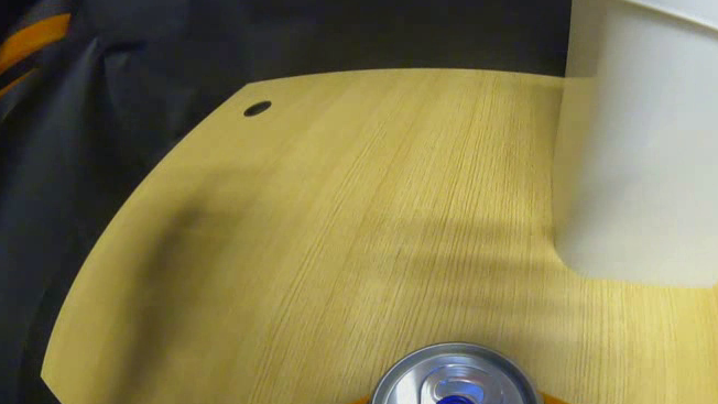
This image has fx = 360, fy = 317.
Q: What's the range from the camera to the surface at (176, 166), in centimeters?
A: 52.9 centimeters or so.
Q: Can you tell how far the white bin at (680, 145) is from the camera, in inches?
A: About 4.7 inches from the camera.
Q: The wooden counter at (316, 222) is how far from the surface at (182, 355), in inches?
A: About 7.9 inches, straight-line.
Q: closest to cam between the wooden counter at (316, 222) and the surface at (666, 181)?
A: The surface at (666, 181) is in front.
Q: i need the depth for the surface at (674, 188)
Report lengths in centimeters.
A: 13.9 centimeters or so.
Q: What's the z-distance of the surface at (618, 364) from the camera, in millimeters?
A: 172 millimeters or so.
